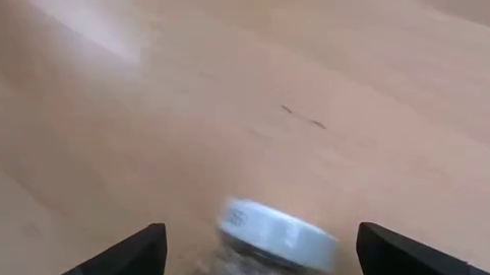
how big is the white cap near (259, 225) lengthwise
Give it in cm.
4.0
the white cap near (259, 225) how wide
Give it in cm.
1.3
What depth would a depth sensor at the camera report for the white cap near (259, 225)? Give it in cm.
10.7
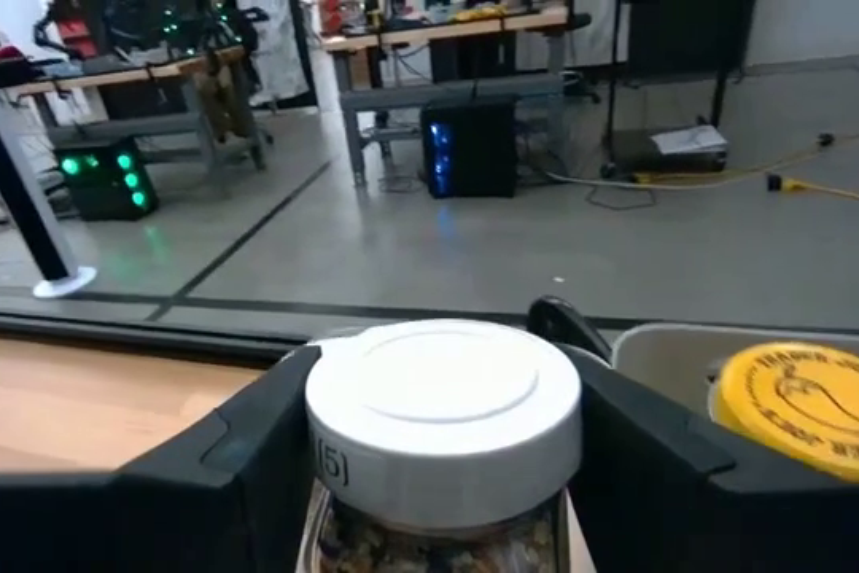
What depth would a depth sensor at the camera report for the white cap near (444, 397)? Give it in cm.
7.9
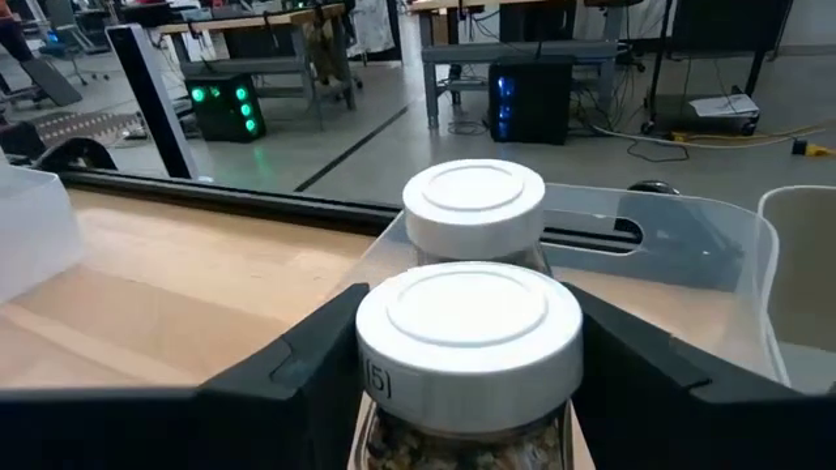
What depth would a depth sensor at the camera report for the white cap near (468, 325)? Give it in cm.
8.0
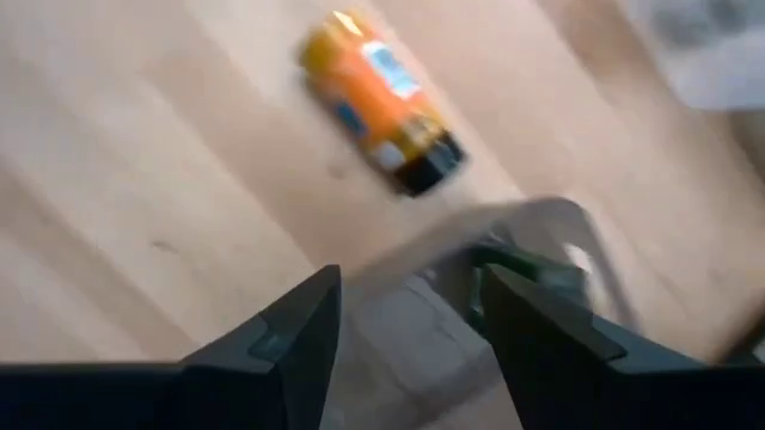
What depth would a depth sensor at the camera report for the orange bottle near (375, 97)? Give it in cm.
21.5
